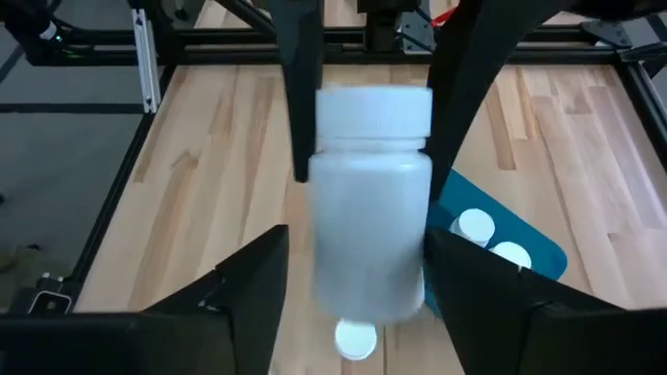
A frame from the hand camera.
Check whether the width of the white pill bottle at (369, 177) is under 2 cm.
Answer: No.
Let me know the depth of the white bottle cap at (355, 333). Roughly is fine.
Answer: Maybe 0.30 m.
